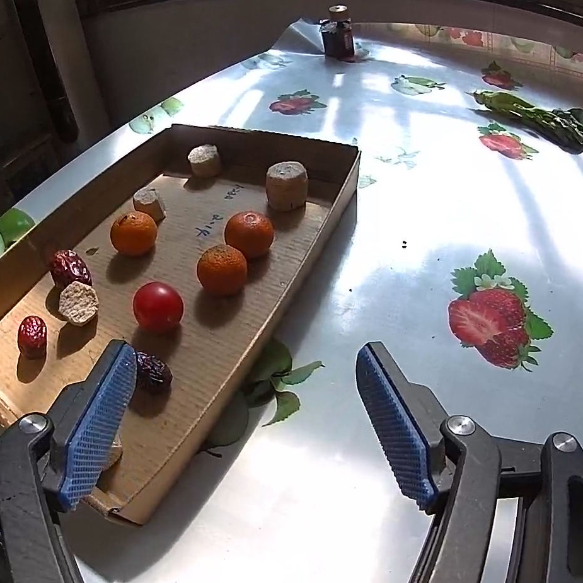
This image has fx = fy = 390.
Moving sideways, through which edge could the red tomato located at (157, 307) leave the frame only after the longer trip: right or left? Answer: right
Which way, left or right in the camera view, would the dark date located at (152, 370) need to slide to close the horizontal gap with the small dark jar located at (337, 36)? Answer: right
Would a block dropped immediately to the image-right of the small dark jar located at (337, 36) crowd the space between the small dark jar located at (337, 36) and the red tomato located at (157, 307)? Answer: no
